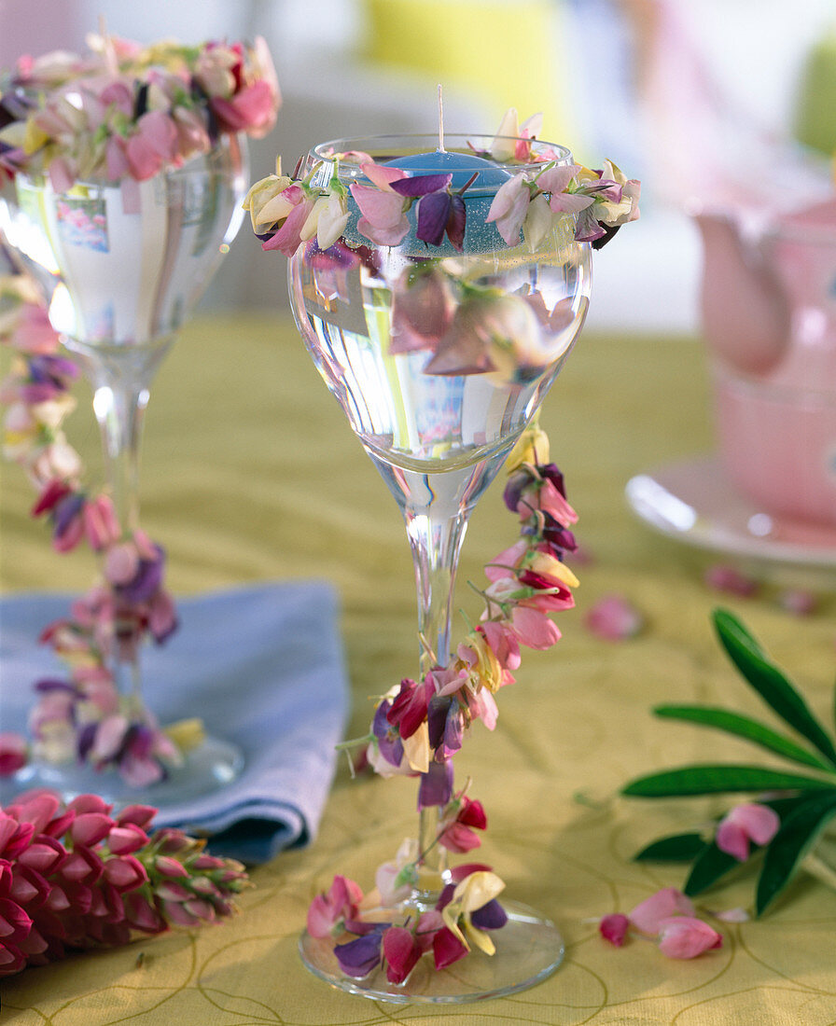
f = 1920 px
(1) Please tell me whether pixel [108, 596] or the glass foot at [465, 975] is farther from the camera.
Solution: I'd go with pixel [108, 596].
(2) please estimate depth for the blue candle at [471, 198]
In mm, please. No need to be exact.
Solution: It's about 437 millimeters away.
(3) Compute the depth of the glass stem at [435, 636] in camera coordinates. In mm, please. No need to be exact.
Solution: 501 millimeters, roughly.
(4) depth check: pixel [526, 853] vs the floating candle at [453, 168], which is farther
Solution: Looks like pixel [526, 853].
